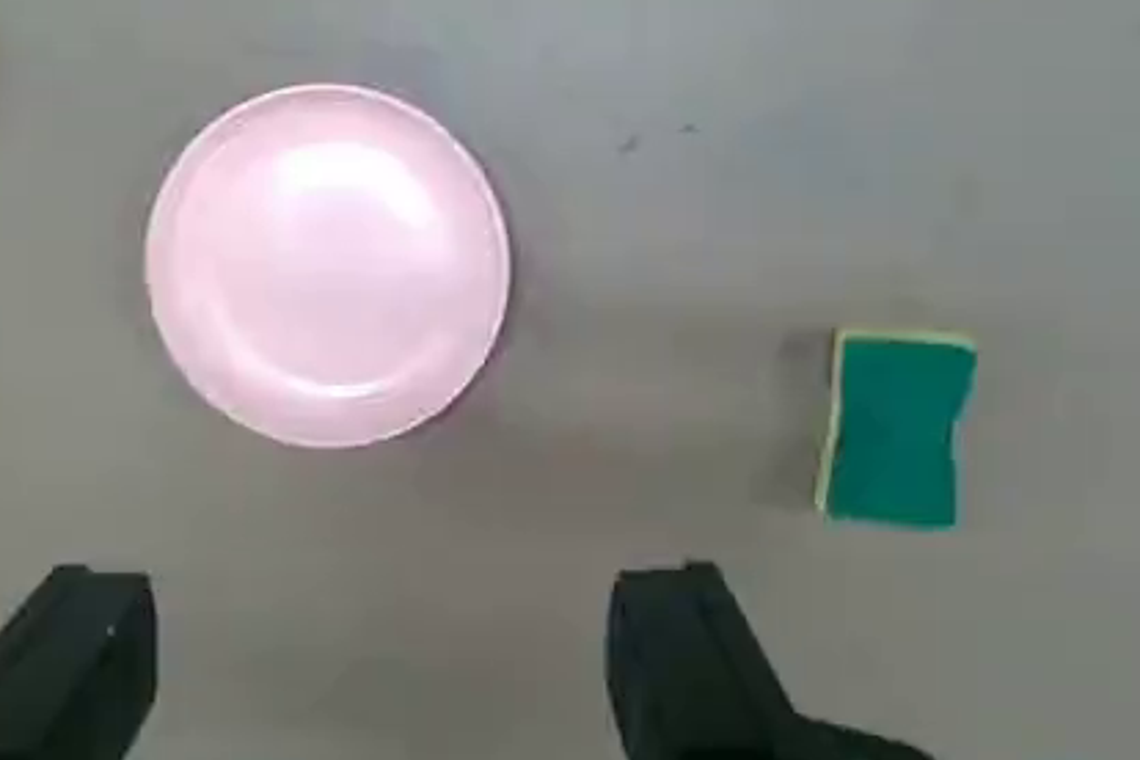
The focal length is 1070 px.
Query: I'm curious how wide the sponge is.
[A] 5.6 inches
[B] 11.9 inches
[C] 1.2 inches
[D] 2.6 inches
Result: D
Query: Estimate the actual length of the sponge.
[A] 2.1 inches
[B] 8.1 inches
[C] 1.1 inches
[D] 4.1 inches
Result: D
